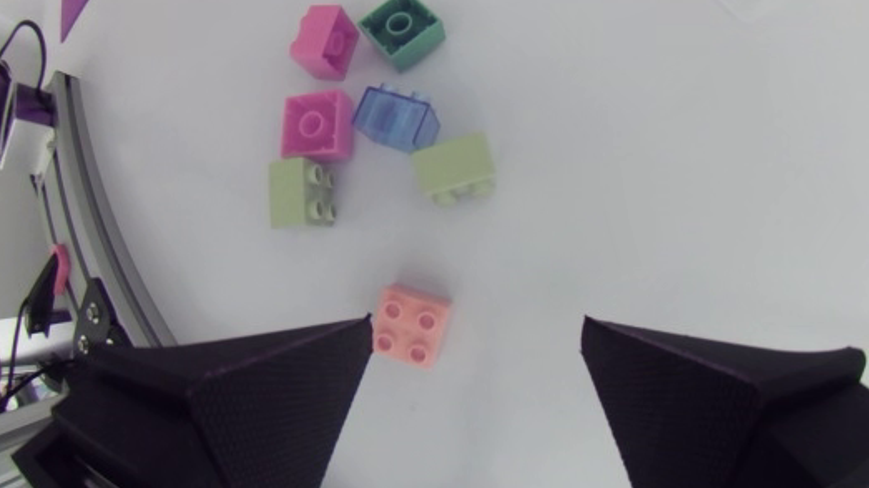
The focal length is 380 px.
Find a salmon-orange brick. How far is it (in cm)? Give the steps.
Position in the image: (411, 324)
Edges: (375, 315), (442, 335)
Span in pixels = √((442 − 375)² + (335 − 315)²) = 70 px
Real span ≈ 3.2 cm
Depth = focal length × real span ÷ span in pixels = 380 × 3.2 ÷ 70 = 17.4 cm
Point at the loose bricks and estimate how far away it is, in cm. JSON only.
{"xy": [394, 115], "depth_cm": 15.4}
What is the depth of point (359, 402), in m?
0.183
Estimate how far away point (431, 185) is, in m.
0.152
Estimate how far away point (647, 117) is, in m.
0.179
